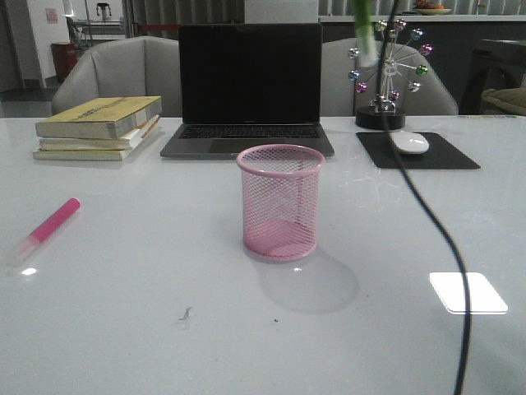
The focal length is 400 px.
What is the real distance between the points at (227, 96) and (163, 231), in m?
0.480
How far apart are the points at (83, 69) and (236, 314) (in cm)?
107.3
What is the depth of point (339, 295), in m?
0.366
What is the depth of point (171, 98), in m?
1.224
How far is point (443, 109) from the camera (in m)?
1.006
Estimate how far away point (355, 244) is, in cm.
44.3
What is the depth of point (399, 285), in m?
0.379
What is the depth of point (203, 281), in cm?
38.6
